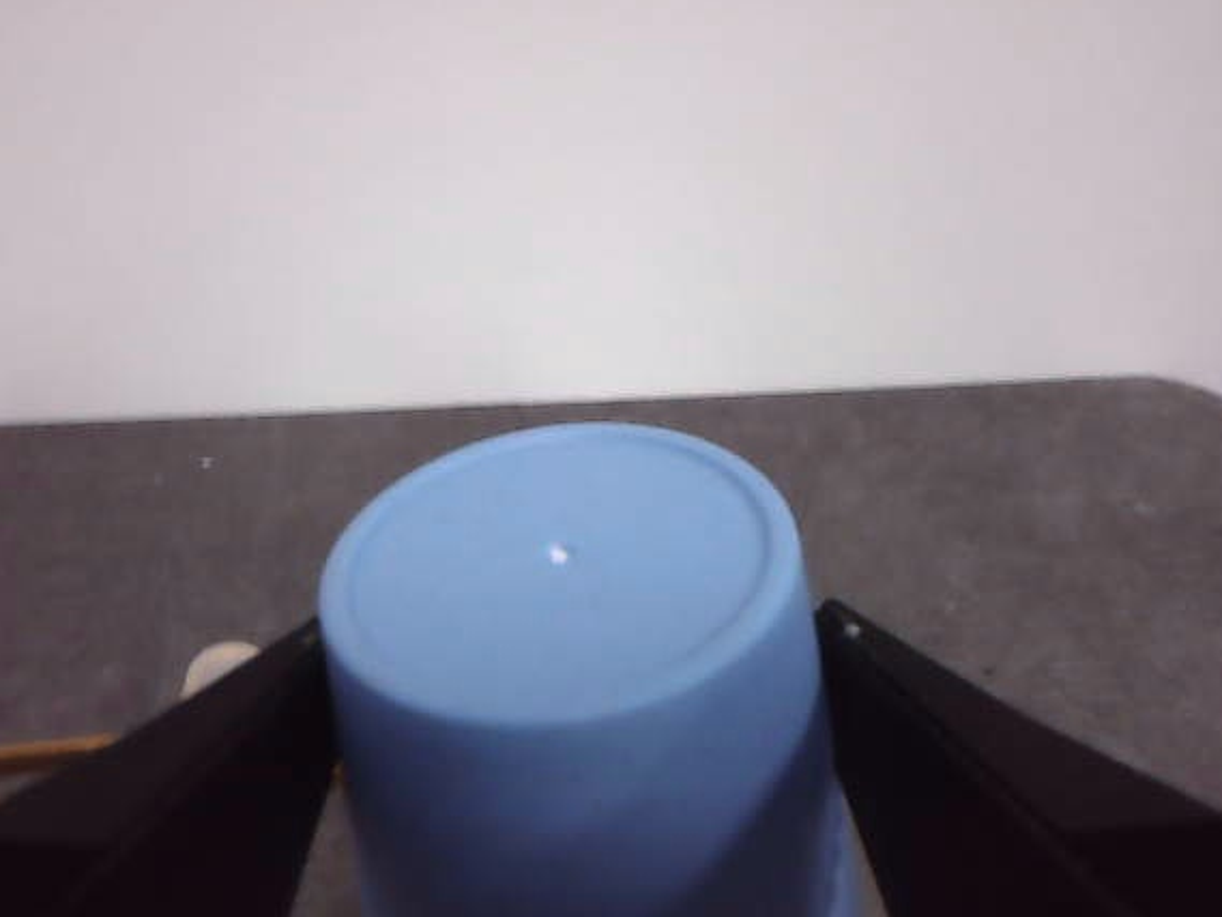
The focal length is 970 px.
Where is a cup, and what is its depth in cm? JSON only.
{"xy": [568, 677], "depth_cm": 9.4}
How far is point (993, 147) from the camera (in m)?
0.654
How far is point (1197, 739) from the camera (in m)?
0.456
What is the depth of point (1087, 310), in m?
0.742
